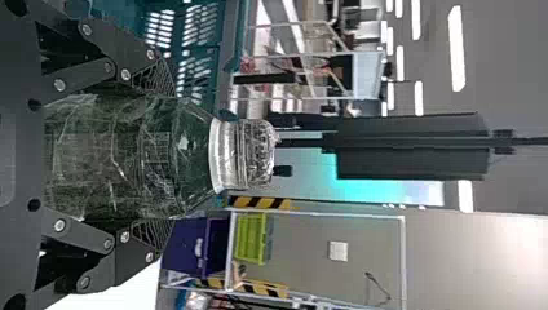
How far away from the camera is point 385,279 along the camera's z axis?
1893mm

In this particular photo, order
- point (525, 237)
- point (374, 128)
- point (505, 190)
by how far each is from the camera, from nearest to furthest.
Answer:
point (374, 128)
point (525, 237)
point (505, 190)

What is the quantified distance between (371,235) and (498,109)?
6.755 feet

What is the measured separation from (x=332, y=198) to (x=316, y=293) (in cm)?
69.1

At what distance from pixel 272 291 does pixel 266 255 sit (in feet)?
0.924

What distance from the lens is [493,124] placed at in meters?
2.892

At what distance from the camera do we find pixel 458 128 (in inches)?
51.85

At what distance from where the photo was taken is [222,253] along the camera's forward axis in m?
2.007

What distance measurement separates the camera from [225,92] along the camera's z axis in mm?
521

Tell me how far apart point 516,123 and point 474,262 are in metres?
1.516

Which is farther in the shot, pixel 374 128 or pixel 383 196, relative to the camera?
pixel 383 196

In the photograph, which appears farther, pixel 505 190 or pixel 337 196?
pixel 505 190

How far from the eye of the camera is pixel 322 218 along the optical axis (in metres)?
2.100

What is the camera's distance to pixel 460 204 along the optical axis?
3288 millimetres

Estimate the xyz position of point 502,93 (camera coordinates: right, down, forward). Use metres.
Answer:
(2.230, -0.600, 2.769)

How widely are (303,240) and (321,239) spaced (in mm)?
136

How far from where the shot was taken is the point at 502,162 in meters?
2.690

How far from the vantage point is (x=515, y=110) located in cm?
255.1

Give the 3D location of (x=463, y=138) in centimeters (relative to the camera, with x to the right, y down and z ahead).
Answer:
(84.0, -6.8, 126.4)

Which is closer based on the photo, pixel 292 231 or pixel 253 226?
pixel 253 226

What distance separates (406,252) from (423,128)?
0.964 m

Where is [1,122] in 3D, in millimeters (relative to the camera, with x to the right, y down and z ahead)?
(-77, -9, 78)

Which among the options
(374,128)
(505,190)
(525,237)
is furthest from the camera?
(505,190)
